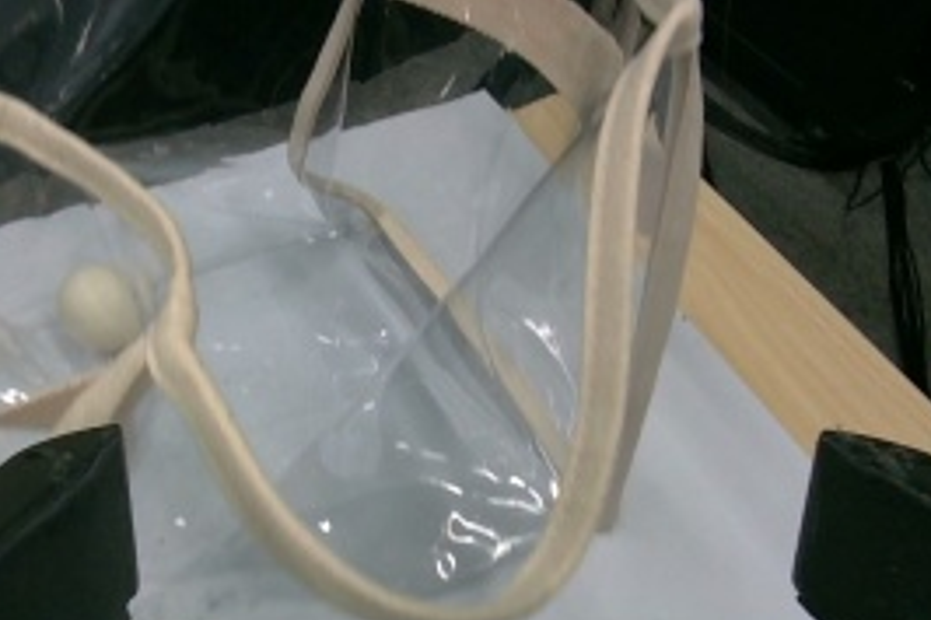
- For a 6 cm opening, is the cream-white ball at 99,317 narrow enough?
- Yep.
- How far off is the bag at 337,281 from whoever took this picture? Report lengths in centimetres.
- Approximately 38.6 cm.
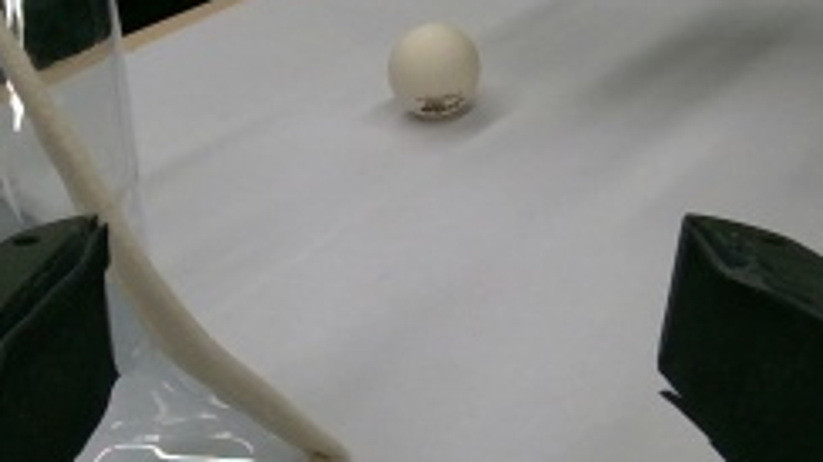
- For a 2 cm opening, is the ball at 433,62 narrow enough?
- Nope.
- How far off is the ball at 433,62 from whoever took this picture? Report lengths in centimetres.
- Approximately 30.9 cm.
